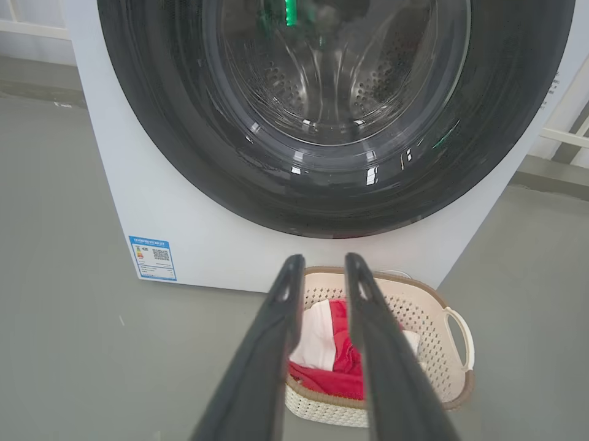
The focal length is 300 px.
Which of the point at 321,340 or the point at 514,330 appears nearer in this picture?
the point at 321,340

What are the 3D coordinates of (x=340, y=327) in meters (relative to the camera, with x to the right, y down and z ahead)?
(0.084, 0.197, 0.537)

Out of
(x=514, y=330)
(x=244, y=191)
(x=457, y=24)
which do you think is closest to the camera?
(x=457, y=24)

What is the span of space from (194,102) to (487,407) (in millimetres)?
767

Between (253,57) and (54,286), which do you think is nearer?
(253,57)

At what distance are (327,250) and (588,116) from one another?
1478mm

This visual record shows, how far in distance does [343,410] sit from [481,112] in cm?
43.2

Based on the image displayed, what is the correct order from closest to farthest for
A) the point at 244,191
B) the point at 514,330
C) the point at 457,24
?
1. the point at 457,24
2. the point at 244,191
3. the point at 514,330

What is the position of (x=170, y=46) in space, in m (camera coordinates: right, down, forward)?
(-0.139, -0.197, 0.358)

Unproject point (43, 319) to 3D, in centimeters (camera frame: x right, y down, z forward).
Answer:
(-46.1, 18.3, 57.1)

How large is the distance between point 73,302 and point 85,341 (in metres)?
0.10

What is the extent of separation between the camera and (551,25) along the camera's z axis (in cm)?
29.6

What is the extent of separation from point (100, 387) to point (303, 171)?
19.03 inches

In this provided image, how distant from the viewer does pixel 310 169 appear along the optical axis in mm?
483

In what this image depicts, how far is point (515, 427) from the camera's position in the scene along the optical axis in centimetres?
52.9

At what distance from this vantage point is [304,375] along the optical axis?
470 millimetres

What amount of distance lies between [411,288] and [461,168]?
0.823ft

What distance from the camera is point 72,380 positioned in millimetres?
499

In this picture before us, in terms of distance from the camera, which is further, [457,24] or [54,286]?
[54,286]

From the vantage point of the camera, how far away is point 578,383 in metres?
0.62

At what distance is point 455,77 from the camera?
1.224ft

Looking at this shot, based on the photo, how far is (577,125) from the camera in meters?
1.23

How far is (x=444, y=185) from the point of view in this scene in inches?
16.68
